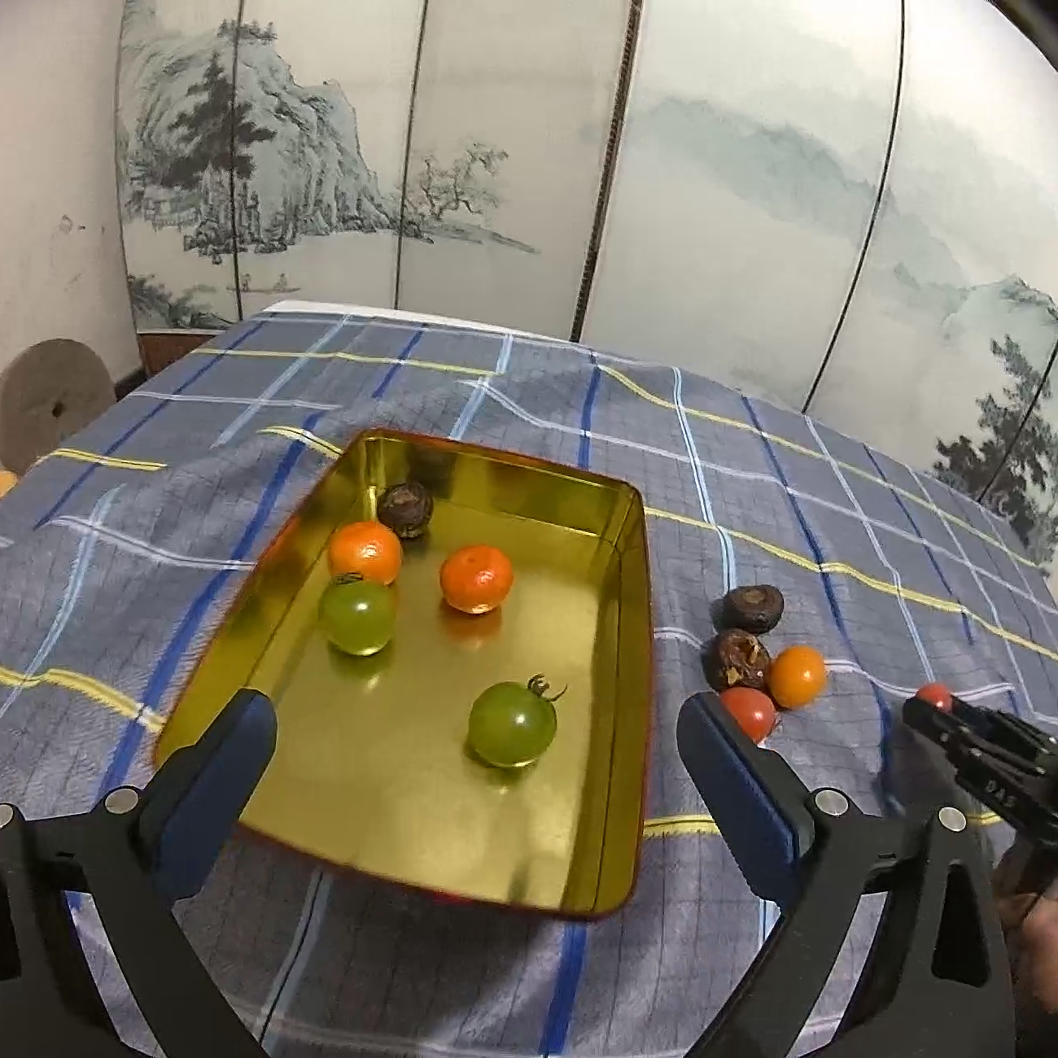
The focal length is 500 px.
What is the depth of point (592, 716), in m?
0.230
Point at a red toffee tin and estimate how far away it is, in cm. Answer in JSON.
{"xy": [628, 619], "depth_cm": 24.5}
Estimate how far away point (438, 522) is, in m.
0.314
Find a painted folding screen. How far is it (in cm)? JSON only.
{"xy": [636, 163], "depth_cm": 62.2}
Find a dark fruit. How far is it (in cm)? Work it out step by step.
Position in the image: (406, 507)
Edges: (385, 489), (428, 527)
Apparent size = sqrt((428 - 385)^2 + (527 - 489)^2) = 57 px
Actual size: about 3.5 cm
Depth = focal length * actual size / apparent size = 500 * 3.5 / 57 = 30.7 cm
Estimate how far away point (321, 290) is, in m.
1.126
